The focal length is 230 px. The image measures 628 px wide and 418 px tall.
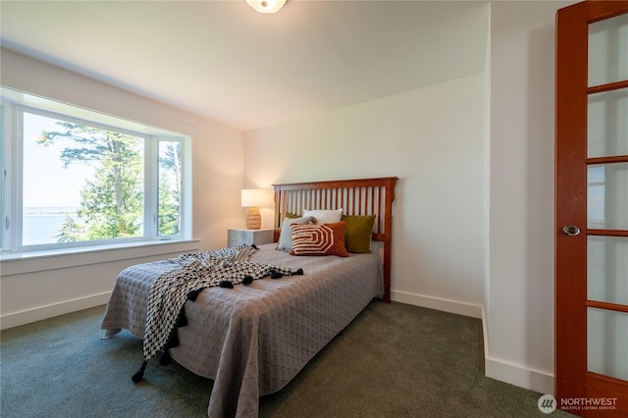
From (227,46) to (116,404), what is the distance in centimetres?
240

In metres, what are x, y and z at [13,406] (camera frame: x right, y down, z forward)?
(-1.51, 0.99, 1.16)

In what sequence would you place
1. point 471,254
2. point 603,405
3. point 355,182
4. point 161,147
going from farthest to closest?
1. point 161,147
2. point 355,182
3. point 471,254
4. point 603,405

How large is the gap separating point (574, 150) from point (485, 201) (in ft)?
3.01

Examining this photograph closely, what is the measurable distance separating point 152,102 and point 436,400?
12.5 ft

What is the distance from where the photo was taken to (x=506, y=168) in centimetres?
136

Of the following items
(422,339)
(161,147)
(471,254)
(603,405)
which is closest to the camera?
(603,405)

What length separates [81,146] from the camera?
2658 millimetres

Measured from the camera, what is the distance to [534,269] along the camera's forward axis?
1284 mm

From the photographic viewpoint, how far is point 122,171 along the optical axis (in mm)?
2945

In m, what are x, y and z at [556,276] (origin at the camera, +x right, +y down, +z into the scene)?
(1.22, 0.34, 1.17)

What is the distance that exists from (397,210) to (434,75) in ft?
4.48

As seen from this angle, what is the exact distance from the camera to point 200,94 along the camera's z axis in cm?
265

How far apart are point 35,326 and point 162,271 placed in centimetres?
148

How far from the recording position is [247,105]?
9.61 feet

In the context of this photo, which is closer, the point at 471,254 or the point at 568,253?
the point at 568,253

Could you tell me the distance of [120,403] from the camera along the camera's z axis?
3.89 feet

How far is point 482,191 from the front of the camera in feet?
7.09

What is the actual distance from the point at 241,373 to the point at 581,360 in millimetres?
1617

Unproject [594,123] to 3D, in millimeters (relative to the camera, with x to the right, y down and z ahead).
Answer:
(1405, -431, 1166)

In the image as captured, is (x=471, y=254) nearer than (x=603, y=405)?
No

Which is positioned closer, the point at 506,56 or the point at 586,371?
the point at 586,371

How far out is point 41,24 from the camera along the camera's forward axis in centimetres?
165
